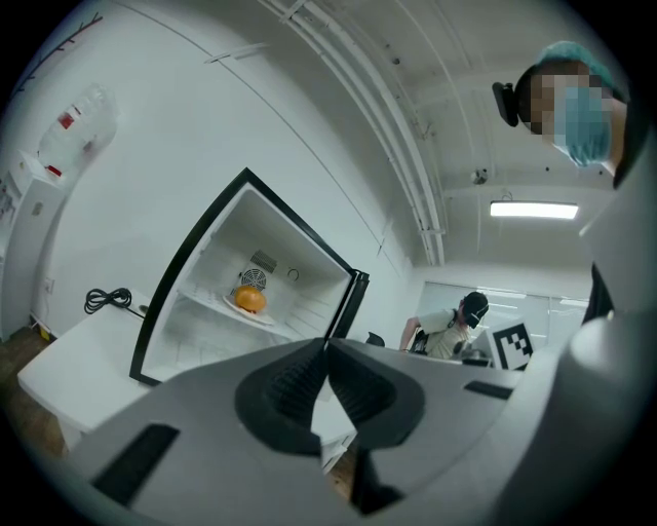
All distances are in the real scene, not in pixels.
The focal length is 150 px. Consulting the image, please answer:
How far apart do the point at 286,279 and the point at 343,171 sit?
1.307m

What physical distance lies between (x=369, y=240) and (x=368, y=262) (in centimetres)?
25.4

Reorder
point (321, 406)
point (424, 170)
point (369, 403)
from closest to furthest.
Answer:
point (369, 403) → point (321, 406) → point (424, 170)

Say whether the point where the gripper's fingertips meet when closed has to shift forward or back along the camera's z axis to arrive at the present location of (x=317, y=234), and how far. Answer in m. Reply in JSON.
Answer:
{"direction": "forward", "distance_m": 0.272}

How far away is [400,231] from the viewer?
2.401m

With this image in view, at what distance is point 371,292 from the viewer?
6.172ft

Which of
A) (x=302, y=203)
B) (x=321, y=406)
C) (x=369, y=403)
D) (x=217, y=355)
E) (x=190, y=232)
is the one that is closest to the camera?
(x=369, y=403)

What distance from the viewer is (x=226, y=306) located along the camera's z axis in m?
0.313

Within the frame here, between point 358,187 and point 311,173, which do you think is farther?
point 358,187

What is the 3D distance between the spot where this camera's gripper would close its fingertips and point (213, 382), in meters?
0.086

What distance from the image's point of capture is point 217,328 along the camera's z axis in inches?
15.65

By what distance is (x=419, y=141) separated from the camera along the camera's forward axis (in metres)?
1.432

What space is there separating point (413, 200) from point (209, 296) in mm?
2168

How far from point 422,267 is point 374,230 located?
1.771 m

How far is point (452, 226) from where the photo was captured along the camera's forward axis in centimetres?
270.1

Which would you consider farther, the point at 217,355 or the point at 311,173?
the point at 311,173

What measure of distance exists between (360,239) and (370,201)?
0.496 m

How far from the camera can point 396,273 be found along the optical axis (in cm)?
236.9

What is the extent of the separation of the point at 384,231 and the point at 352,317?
1822 millimetres

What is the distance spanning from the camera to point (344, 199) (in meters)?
1.437

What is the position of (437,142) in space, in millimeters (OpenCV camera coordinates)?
(1545, -1699, 1578)

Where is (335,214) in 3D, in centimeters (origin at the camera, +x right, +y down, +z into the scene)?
(6.3, -44.2, 137.1)

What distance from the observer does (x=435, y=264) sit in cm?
269.4

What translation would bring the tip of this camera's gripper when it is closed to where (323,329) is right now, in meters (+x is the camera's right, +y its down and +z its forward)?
(-0.020, 0.139, 0.314)

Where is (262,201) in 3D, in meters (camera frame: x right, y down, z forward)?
(-0.135, -0.125, 0.291)

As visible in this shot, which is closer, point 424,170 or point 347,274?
point 347,274

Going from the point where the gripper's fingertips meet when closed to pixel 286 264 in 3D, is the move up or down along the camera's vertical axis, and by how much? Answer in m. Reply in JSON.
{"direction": "up", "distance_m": 0.046}
